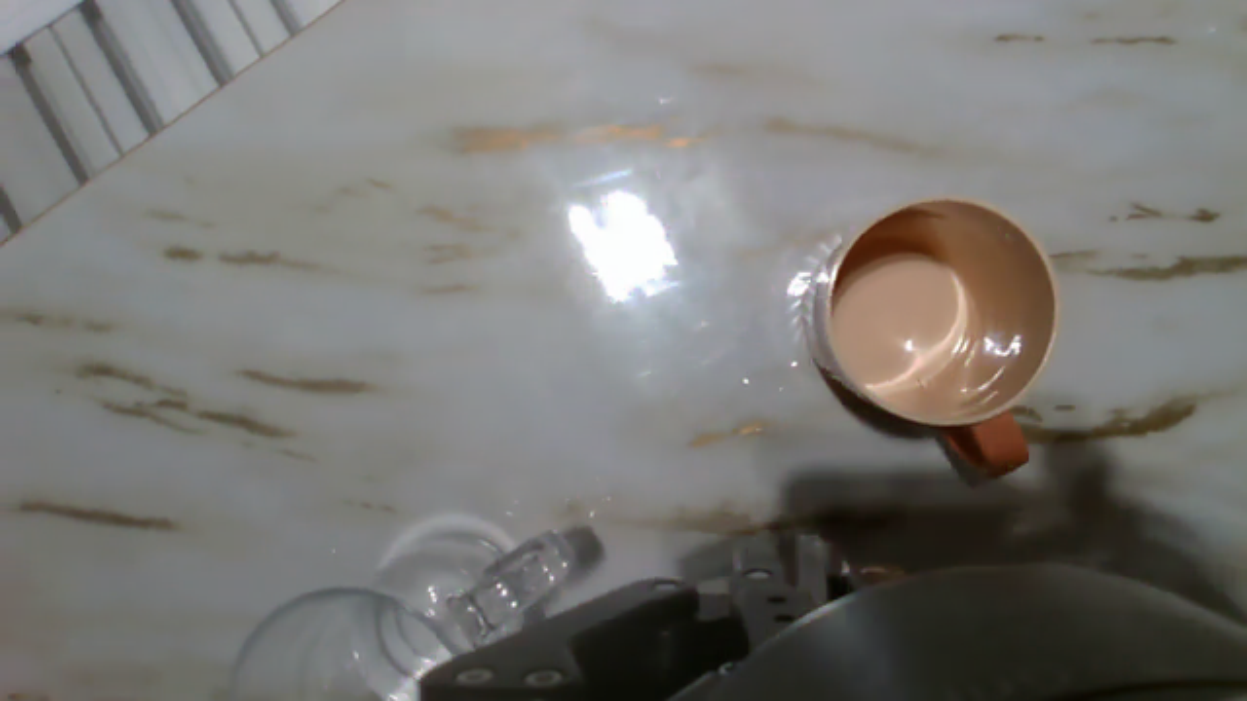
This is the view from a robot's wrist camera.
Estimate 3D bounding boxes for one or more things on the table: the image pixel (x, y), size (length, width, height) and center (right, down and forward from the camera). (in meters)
1. orange mug: [942, 314], [0.101, 0.080, 0.101], [0.128, -0.011, 0.368] m

